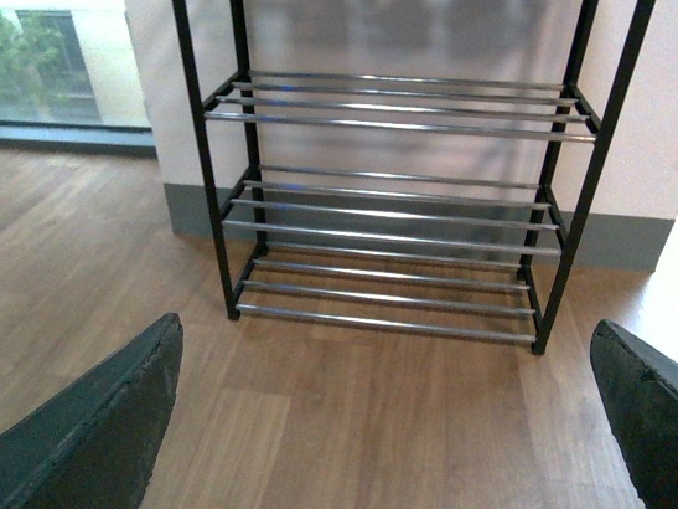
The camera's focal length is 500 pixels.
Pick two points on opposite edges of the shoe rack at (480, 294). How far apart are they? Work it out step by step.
Actual span ≈ 50.5 cm
Opposite edges: (196, 135), (612, 135)
Span in pixels = 612 - 196 = 416 px
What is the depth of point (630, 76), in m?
0.50
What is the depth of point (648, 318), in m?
0.81
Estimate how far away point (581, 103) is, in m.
0.62
